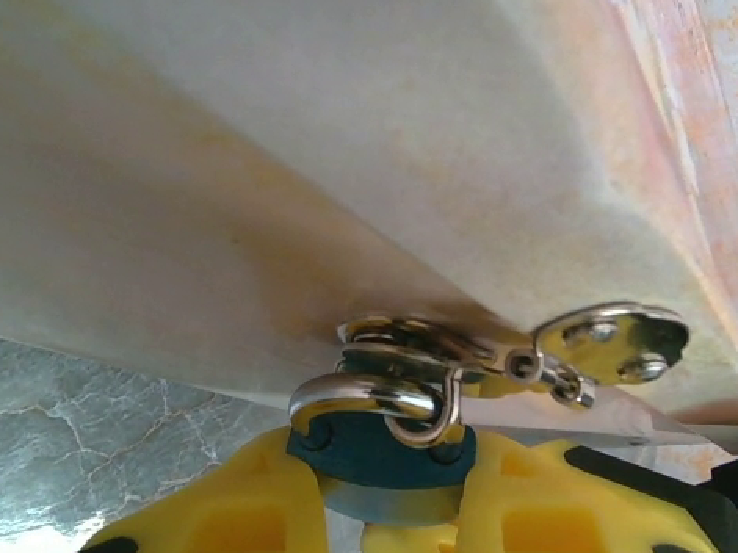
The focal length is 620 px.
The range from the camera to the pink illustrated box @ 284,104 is 45 mm.
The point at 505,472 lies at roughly 81 mm from the camera.
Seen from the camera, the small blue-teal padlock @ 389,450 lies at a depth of 83 mm.
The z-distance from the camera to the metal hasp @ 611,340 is 72 mm.
